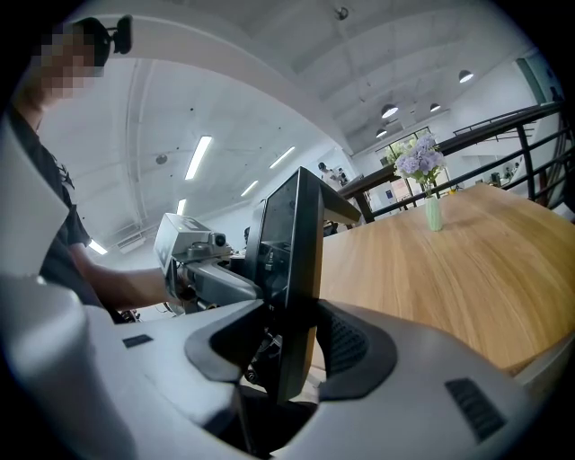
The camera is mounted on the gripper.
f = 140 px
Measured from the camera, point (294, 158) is 5.0 metres away.
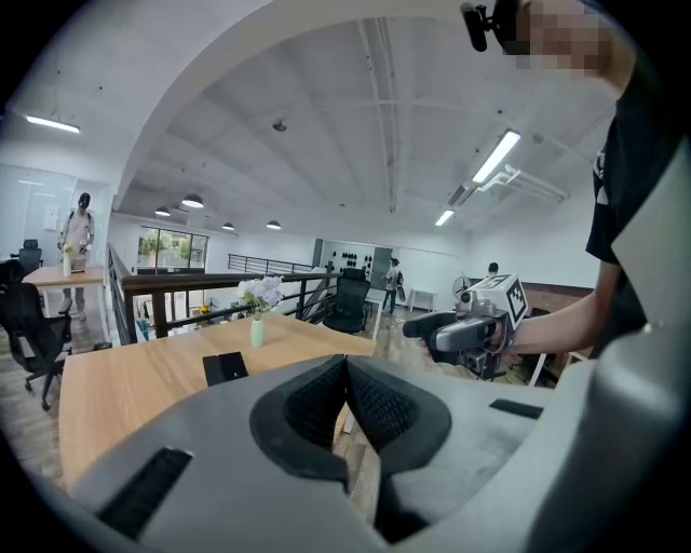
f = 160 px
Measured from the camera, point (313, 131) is 2.4 metres away.
